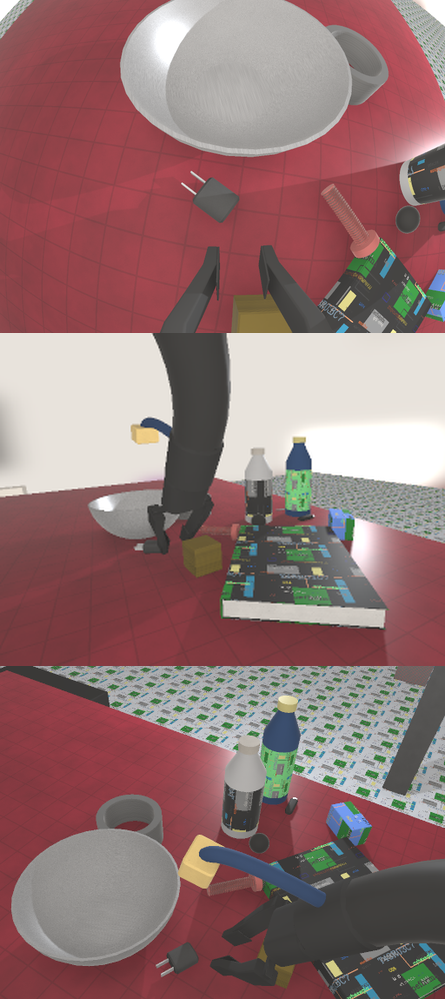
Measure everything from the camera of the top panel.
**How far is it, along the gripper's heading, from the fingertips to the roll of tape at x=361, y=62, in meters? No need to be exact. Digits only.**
0.14

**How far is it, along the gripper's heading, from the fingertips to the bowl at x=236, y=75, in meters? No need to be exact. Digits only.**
0.12

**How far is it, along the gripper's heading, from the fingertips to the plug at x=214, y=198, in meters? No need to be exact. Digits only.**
0.03

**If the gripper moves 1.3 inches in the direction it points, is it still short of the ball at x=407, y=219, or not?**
No.

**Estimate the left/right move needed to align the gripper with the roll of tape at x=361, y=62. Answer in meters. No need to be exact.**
right 0.18

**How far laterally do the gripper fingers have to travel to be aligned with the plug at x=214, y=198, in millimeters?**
left 20

